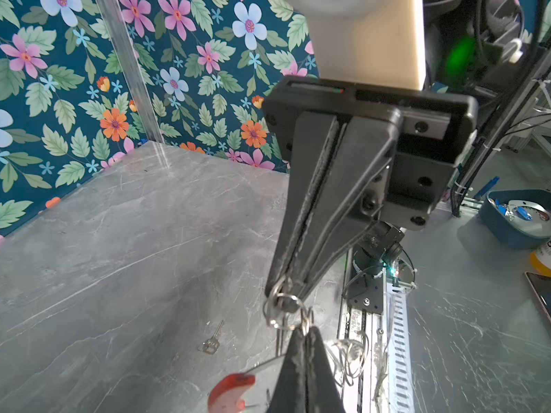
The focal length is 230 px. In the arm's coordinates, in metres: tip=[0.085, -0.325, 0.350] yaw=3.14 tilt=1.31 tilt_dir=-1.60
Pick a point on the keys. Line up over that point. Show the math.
Keys: pixel (284, 306)
Going straight down, the gripper lands at: (305, 342)
Error right in the picture ≈ -0.010 m
Error up in the picture ≈ 0.008 m
Picture right, in the arm's axes = (cos(yaw), sin(yaw)) = (cos(3.14), sin(3.14)) = (-1.000, 0.002)
Picture up, in the arm's axes = (-sin(yaw), cos(yaw)) = (-0.002, -1.000)
Move = error right × picture right + error up × picture up = -0.010 × (-1.000, 0.002) + 0.008 × (-0.002, -1.000) = (0.010, -0.008) m
Target = tip + move = (0.085, -0.325) + (0.010, -0.008) = (0.095, -0.333) m
Length of the move = √(0.010² + (-0.008)²) = 0.013 m
Lined up before the move (within 0.02 m)? 0.013 < 0.02, so yes
